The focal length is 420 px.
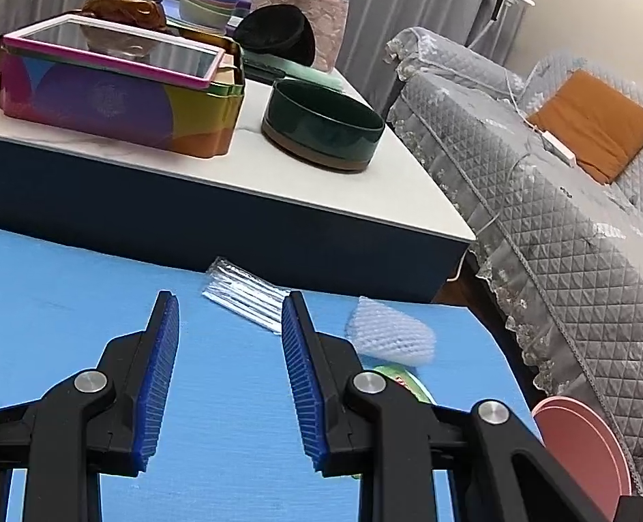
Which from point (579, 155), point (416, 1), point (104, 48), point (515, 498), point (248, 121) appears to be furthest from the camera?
point (416, 1)

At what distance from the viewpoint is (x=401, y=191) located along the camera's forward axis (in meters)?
0.490

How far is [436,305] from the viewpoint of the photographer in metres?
0.516

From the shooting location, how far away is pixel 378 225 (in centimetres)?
41.8

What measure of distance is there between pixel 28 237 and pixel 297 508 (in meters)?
0.343

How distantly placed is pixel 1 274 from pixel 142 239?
0.141m

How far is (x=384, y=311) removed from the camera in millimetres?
415

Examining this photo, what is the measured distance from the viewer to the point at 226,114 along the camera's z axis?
0.360 m

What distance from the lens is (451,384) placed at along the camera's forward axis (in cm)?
41.9

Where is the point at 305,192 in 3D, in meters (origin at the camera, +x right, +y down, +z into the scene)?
(-0.015, -0.065, 0.399)

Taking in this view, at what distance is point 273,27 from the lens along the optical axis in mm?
677

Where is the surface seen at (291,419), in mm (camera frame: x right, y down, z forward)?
(-19, 128, 321)

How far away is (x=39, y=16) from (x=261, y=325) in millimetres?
2148

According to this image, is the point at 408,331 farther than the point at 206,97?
Yes

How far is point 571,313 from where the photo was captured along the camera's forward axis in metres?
0.823

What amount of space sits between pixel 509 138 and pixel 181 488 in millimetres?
1220

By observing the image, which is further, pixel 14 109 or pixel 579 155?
pixel 579 155

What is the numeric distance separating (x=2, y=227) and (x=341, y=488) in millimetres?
394

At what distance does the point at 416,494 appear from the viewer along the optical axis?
0.190 feet

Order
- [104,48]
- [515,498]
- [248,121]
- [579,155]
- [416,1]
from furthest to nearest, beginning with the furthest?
[416,1], [579,155], [248,121], [104,48], [515,498]

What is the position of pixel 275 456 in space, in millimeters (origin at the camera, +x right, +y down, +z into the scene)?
(-28, 147, 290)

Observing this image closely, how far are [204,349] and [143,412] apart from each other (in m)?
0.278

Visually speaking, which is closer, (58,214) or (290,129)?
(58,214)
